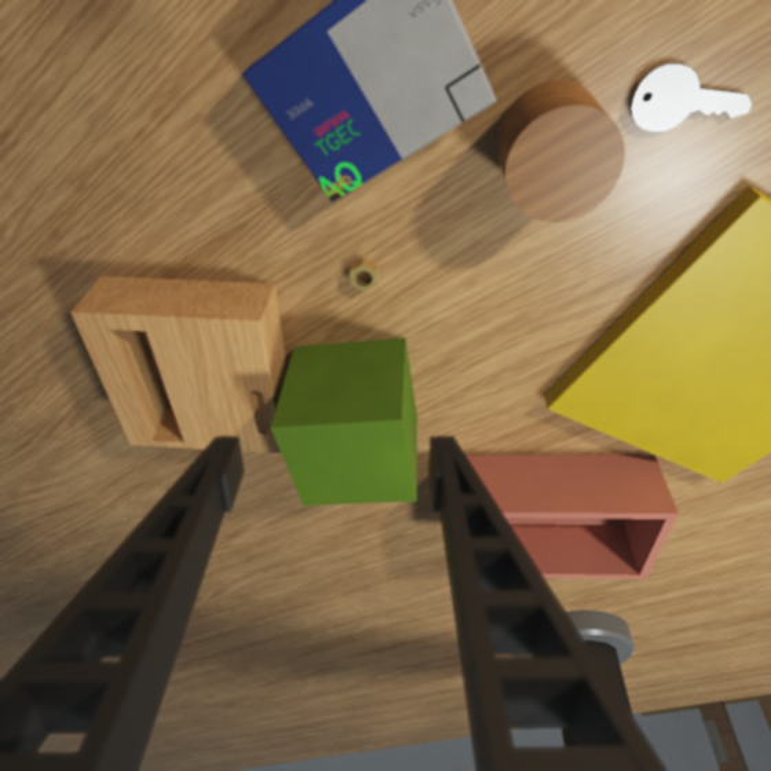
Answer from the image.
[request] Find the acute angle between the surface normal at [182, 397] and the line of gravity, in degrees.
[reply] 0
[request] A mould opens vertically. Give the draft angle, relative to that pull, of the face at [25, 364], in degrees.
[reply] 90
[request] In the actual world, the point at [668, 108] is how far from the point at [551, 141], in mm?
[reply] 56
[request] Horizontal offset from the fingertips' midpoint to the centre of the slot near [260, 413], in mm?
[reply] 119
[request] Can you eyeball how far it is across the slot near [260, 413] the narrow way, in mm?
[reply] 7
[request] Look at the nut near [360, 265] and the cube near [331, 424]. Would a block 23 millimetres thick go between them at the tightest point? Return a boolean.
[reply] true
